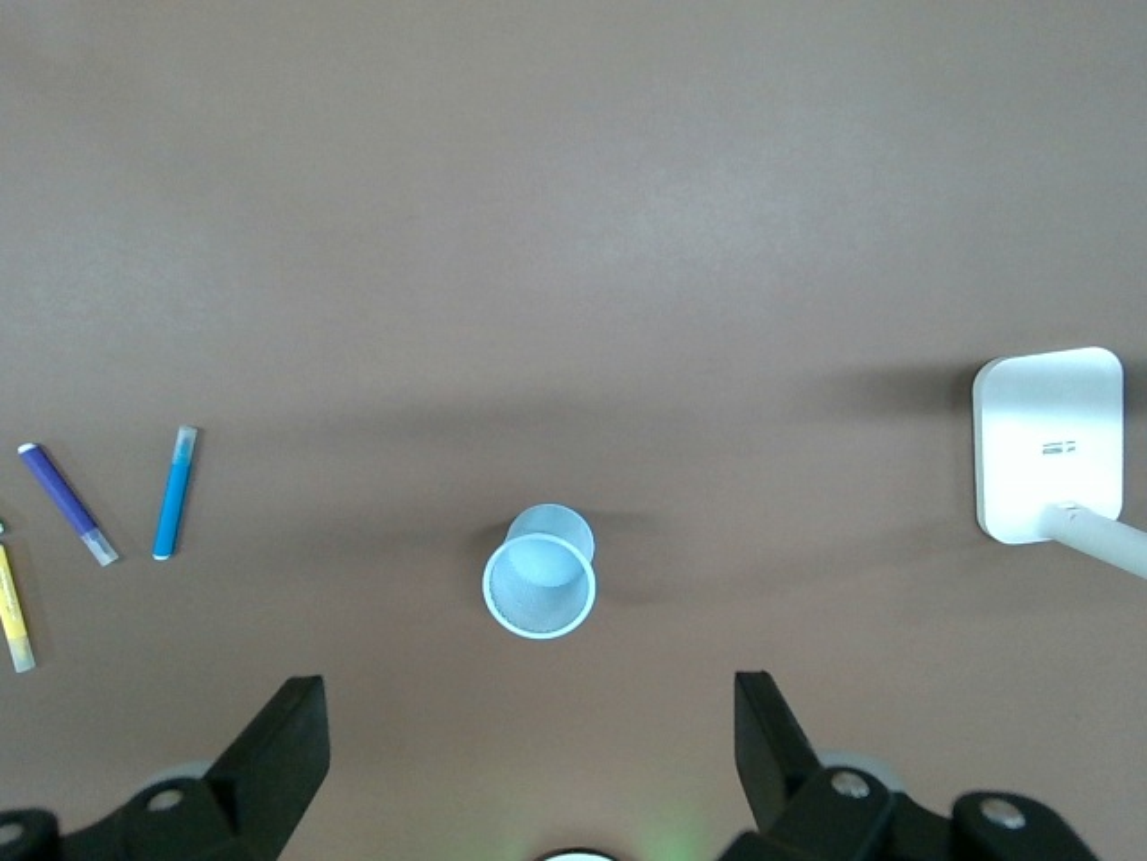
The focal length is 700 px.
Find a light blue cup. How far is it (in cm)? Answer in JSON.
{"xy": [540, 583], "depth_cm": 61.4}
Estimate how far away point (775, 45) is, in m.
0.558
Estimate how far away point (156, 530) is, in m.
0.657
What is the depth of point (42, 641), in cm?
68.5
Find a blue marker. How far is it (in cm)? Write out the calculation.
Location: (33, 456)
Endpoints: (26, 444), (109, 563)
Apparent size = sqrt((109 - 26)**2 + (563 - 444)**2) = 145 px
Real size ~ 13.2 cm
Depth = focal length * real size / apparent size = 700 * 13.2 / 145 = 63.7 cm
